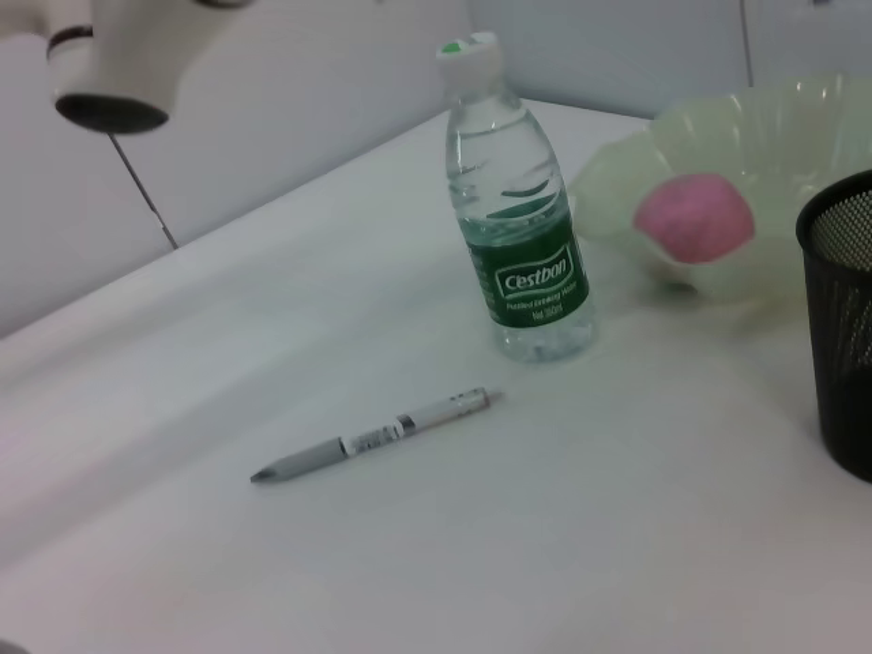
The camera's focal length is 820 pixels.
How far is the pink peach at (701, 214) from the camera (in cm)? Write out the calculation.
True size ≈ 5.3 cm
Endpoints: (659, 243), (737, 191)
Apparent size = √((737 − 659)² + (243 − 191)²) = 94 px
Distance = focal length × true size ÷ apparent size = 820 × 5.3 ÷ 94 = 46.2 cm
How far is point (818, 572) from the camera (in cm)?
31.4
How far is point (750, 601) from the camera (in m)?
0.313
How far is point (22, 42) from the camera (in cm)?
70.9
